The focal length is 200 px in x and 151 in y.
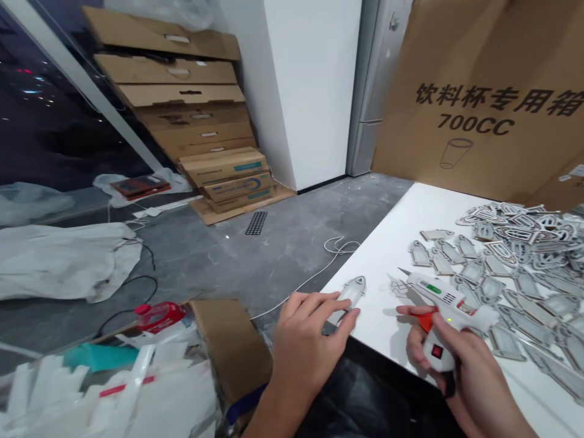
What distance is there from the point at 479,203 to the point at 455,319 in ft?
1.56

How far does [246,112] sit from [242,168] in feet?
1.67

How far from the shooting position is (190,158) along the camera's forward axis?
1391 millimetres

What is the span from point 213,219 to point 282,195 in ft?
1.85

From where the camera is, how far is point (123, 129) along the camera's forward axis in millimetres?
1438

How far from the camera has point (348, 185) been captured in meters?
1.79

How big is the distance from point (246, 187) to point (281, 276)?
2.905ft

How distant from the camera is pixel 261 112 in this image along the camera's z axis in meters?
1.47

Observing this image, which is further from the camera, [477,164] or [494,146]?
[477,164]

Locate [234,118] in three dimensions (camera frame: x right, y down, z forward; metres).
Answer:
(-0.372, -0.905, 1.429)

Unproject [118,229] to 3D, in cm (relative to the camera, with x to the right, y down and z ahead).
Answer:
(-95.0, 7.8, 134.6)

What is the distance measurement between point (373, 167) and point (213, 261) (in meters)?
1.17

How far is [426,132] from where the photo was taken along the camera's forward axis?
474 mm

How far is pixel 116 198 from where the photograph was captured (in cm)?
157.2

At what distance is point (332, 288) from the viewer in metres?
0.33

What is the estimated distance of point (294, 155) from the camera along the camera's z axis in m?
1.47

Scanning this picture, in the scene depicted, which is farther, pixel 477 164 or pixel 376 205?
pixel 376 205

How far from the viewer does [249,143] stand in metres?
1.57

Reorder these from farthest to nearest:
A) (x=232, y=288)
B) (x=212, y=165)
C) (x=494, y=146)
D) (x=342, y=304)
(x=212, y=165), (x=232, y=288), (x=494, y=146), (x=342, y=304)

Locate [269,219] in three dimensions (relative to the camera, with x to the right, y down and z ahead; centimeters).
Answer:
(-15.8, 0.6, 155.0)

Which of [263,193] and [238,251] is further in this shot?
[263,193]

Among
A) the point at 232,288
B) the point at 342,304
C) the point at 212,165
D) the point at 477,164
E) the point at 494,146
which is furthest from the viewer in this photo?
the point at 212,165

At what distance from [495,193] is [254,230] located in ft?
4.38
